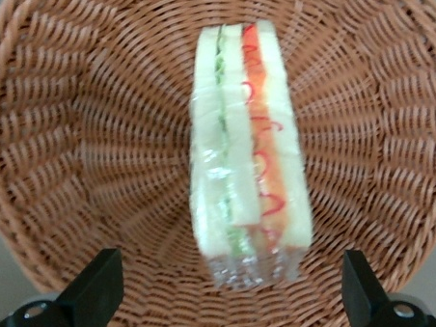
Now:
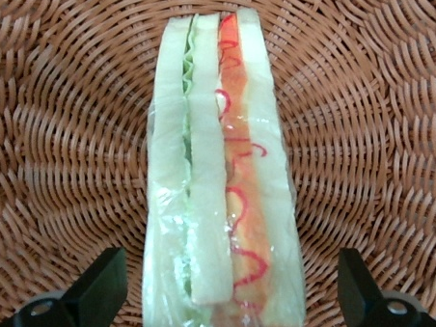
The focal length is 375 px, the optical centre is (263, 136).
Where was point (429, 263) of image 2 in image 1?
[412, 228]
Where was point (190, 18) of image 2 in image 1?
[219, 28]
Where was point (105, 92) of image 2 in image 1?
[149, 86]
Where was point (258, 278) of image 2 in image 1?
[278, 211]
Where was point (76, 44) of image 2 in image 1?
[127, 48]
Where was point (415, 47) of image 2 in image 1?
[398, 51]
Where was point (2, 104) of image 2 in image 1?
[66, 96]
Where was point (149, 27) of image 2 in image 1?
[186, 34]
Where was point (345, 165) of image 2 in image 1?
[343, 148]
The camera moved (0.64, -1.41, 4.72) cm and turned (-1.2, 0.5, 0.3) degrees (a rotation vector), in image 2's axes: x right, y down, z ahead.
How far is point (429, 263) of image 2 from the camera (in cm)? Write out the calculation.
Same point in image 1: (412, 228)
Lens distortion: small
Corrected for the turn = (412, 228) rotated by (1.2, -0.5, -0.3) degrees = (408, 219)
Shift in y = 219 - 263 = -44 px
Pixels from centre = 219 - 136 = 83 px
Depth = (focal length · move down - pixels from centre · move ahead) / shift = (375 · (-1.41) - 83 · 4.72) / (-44) = (-528.75 - 391.76) / (-44) = -920.51 / (-44) = 20.9 cm
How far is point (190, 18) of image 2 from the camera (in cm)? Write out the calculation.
Same point in image 1: (219, 28)
Lens distortion: small
Corrected for the turn = (219, 28) rotated by (1.2, -0.5, -0.3) degrees = (215, 20)
Shift in x = 215 - 190 = 25 px
Pixels from centre = 215 - 263 = -48 px
Depth = (focal length · move right - pixels from centre · move ahead) / shift = (375 · 0.64 - (-48) · 4.72) / 25 = (240 - (-226.56)) / 25 = 466.56 / 25 = 18.7 cm
